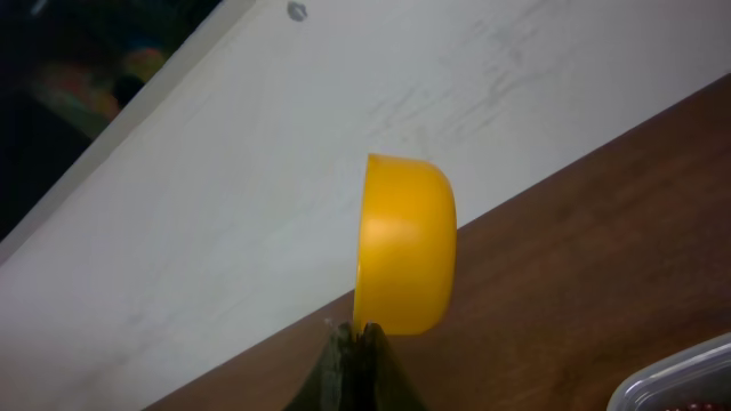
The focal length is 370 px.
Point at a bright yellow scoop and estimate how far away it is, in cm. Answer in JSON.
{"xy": [407, 246], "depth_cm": 10.5}
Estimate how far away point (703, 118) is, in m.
0.39
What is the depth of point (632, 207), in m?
0.37
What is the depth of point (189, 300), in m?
0.59
